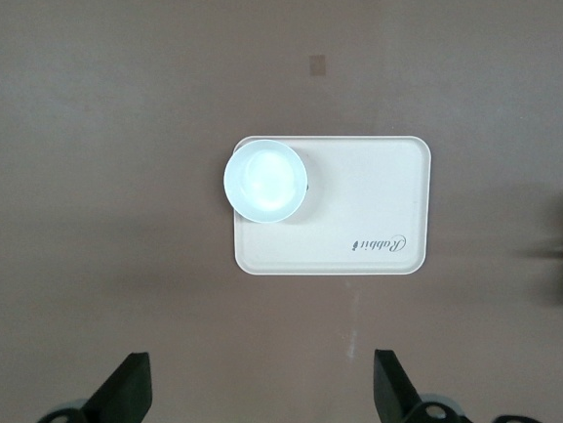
How far off is point (284, 97) from whoever took this picture? No need to be exact.
The photo places point (284, 97) at a depth of 0.58m.
How far off is point (282, 185) from whoever took this picture? No need to be exact.
The photo places point (282, 185) at a depth of 0.57m.
How far off is point (143, 156) from whoever took this picture? No need to be exact.
The photo places point (143, 156) at a depth of 0.59m.
How far off is point (318, 389) from whoever took this picture? No need to be exact.
The photo places point (318, 389) at a depth of 0.65m.
How far off is point (504, 76) from whoever took this picture? No need to be exact.
The photo places point (504, 76) at a depth of 0.57m.
How far off is point (232, 14) from whoever took this picture? No need to be exact.
The photo places point (232, 14) at a depth of 0.56m.
Find the depth of point (107, 93). No need to be exact.
The distance between the lens and point (107, 93) is 0.58m.
What's the straight distance from point (284, 97) over to point (143, 156)? No need to be exact.
The distance of point (284, 97) from point (143, 156) is about 0.24m.
